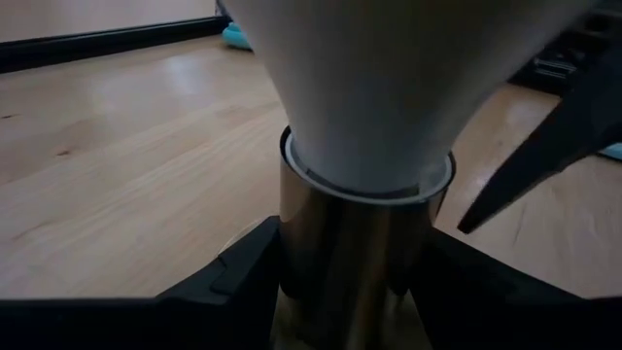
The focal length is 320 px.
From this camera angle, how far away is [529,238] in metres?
0.162

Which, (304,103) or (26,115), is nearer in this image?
(304,103)

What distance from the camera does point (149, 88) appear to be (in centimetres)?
26.8

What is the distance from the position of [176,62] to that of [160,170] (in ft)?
0.652

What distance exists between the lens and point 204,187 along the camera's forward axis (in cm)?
16.8

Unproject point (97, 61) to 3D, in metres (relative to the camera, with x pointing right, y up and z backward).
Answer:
(-0.214, 0.115, -0.309)

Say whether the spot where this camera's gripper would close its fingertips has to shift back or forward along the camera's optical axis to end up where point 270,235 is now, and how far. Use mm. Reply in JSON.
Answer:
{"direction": "back", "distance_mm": 21}

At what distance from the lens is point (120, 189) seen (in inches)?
6.25

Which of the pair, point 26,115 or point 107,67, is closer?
point 26,115

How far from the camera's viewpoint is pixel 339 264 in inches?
2.94

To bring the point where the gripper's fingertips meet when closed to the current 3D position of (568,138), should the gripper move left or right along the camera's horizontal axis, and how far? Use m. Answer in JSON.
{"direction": "right", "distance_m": 0.055}

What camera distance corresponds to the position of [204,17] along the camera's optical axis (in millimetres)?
422

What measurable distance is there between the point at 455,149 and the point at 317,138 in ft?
0.667

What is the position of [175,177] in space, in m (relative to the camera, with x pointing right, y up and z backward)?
(-0.076, 0.000, -0.173)

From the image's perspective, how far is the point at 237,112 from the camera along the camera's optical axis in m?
0.247

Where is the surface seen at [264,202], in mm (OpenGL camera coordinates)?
(-25, -13, -163)

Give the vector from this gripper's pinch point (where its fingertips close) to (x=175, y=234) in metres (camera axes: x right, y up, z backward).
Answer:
(-0.071, -0.006, -0.029)

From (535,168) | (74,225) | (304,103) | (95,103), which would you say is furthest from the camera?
(95,103)

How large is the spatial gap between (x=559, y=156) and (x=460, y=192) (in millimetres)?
114

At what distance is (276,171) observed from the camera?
18.8 cm

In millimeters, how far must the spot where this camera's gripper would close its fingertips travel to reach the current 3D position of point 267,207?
61

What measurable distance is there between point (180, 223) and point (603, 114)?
6.02 inches

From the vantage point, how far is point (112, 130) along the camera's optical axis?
20.5cm

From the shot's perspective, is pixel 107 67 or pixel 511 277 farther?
pixel 107 67

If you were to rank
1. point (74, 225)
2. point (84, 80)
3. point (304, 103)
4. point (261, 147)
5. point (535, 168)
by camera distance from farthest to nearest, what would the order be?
point (84, 80) → point (261, 147) → point (74, 225) → point (535, 168) → point (304, 103)
